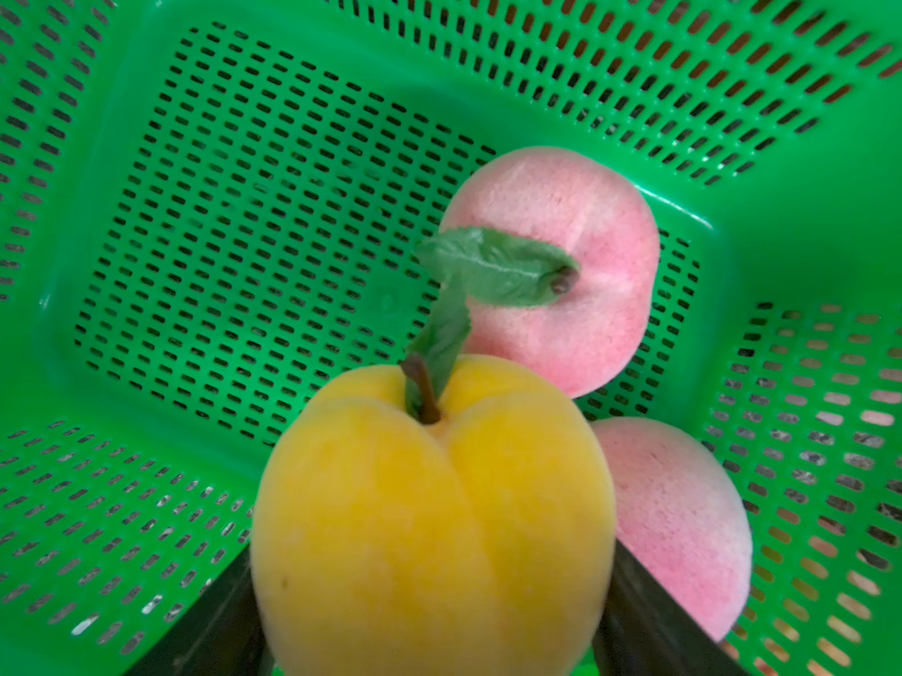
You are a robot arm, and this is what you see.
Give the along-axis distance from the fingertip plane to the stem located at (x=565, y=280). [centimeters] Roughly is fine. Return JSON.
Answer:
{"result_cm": 4}
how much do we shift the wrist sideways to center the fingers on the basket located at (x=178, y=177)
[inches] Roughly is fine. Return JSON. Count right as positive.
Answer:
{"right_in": -5}
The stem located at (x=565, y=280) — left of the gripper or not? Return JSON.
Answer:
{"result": false}
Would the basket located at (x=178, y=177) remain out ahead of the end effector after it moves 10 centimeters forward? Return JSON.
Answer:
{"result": true}
